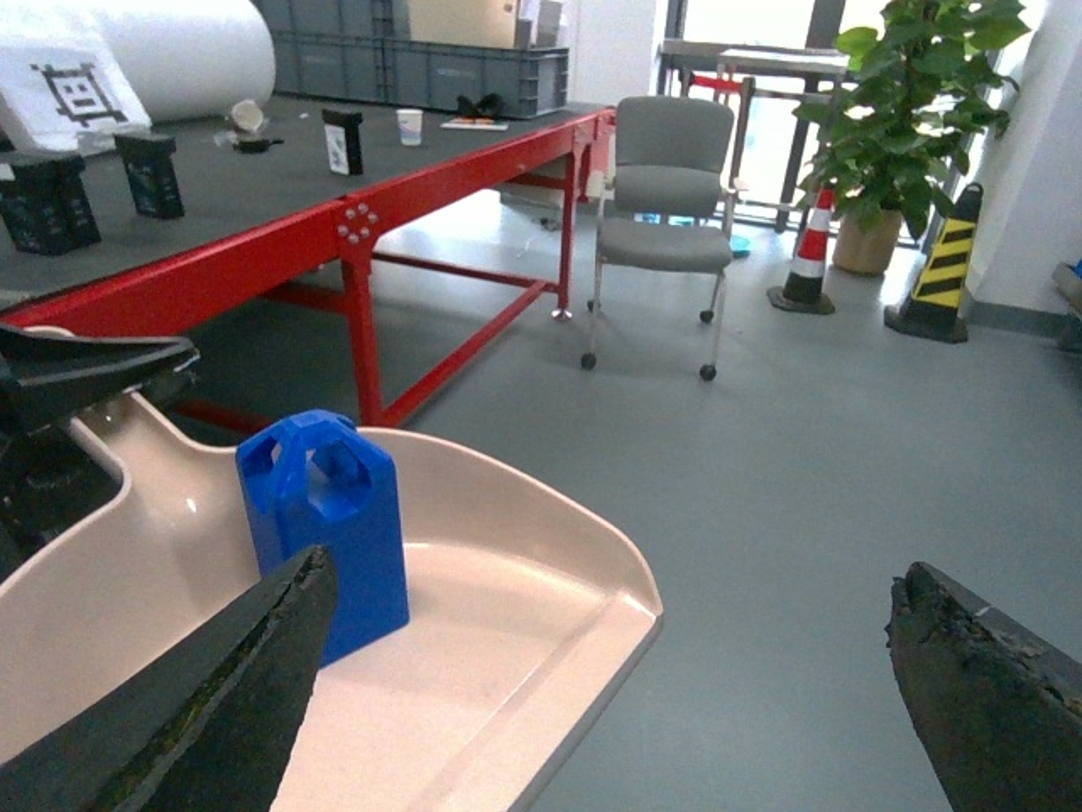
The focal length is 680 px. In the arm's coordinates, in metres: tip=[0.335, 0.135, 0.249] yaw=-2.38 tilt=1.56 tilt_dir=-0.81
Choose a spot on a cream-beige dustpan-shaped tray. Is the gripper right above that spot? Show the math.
Cream-beige dustpan-shaped tray: at (460, 711)
Going straight down, the gripper lands: below the picture
Gap right in the picture ≈ -0.041 m
Gap up in the picture ≈ 0.082 m
Picture right, in the arm's axes = (cos(yaw), sin(yaw)) = (cos(-2.38), sin(-2.38)) = (-0.724, -0.690)
Picture up, in the arm's axes = (-sin(yaw), cos(yaw)) = (0.690, -0.724)
Move = gap right * picture right + gap up * picture up = -0.041 * (-0.724, -0.690) + 0.082 * (0.690, -0.724) = (0.086, -0.031) m
Target = tip + move = (0.335, 0.135) + (0.086, -0.031) = (0.421, 0.104) m
Length of the move = sqrt(0.086^2 + (-0.031)^2) = 0.091 m
Lined up (within 0.02 m)? 0.091 >= 0.02, so no
